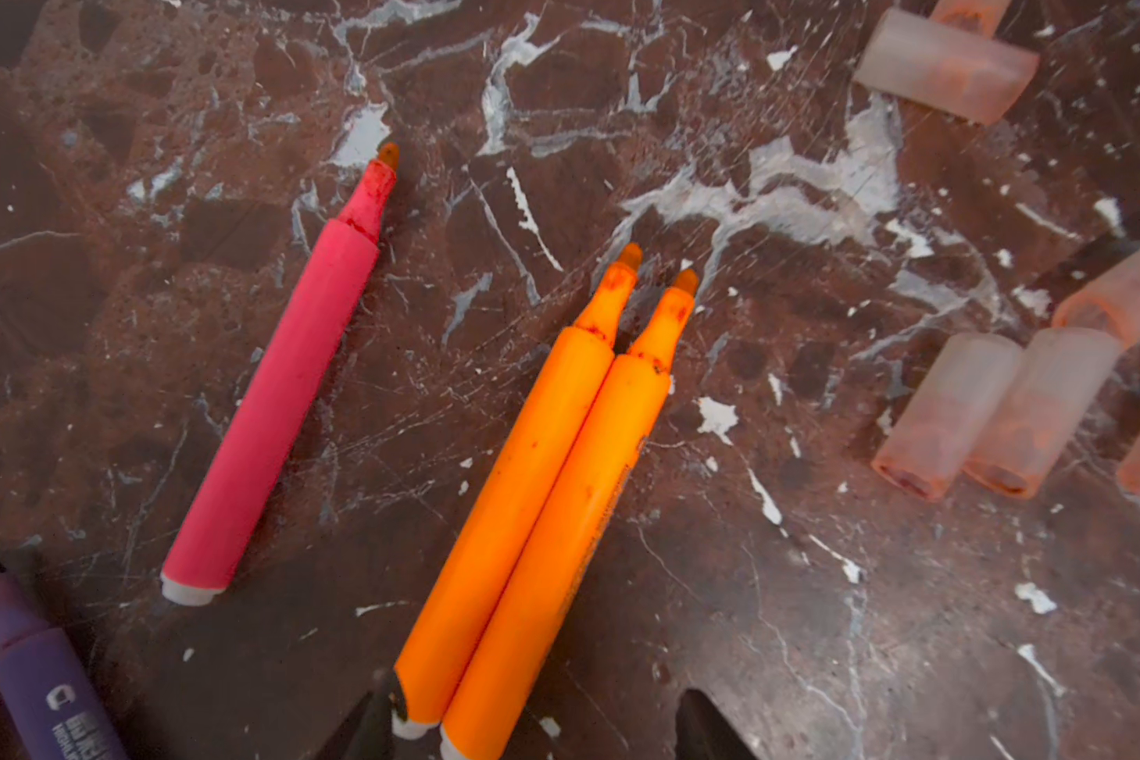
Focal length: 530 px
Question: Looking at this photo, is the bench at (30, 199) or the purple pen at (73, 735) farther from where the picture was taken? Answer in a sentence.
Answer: The bench is further.

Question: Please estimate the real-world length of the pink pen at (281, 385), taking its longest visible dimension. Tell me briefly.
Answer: Around 12.3 centimeters, longest side.

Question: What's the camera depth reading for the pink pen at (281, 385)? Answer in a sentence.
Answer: That's 13.4 centimeters.

